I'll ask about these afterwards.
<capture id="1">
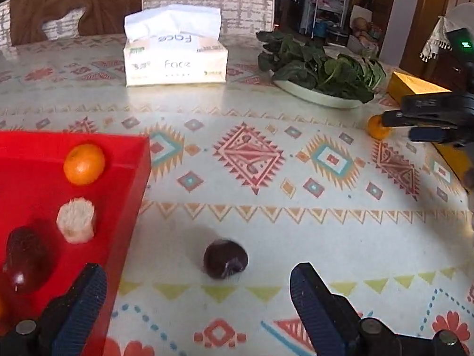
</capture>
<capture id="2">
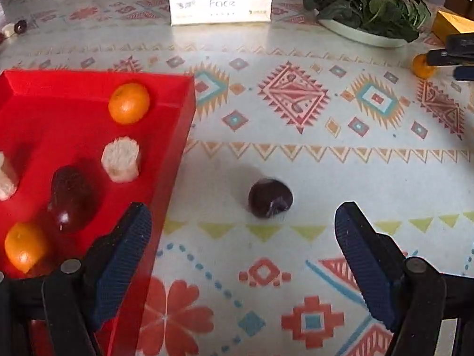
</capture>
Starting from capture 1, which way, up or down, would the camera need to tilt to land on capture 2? down
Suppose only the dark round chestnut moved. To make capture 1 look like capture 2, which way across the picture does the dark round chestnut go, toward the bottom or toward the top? toward the top
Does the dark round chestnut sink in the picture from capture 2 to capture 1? yes
